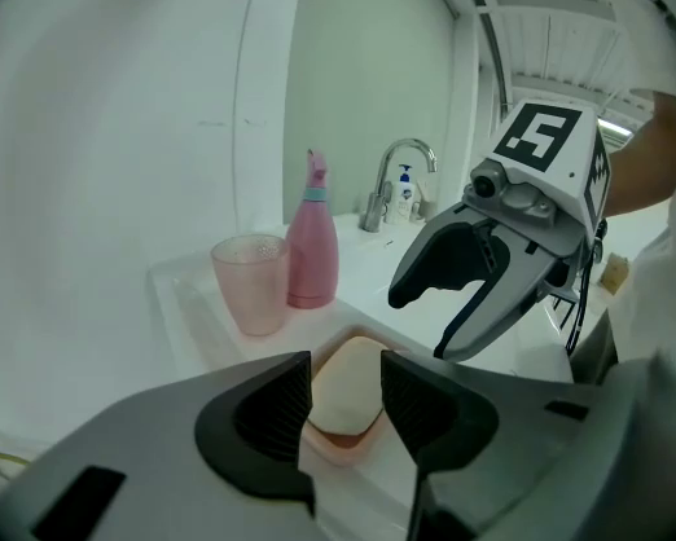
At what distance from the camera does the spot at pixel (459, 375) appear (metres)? 0.061 m.
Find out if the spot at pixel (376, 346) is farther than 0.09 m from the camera Yes.
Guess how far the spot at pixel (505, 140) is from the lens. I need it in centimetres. 9.6 cm.
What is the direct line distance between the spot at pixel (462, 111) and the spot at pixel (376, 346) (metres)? 1.971 m.
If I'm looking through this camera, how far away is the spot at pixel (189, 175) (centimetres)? 23.9 cm.
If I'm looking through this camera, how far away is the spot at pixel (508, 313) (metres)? 0.085 m.
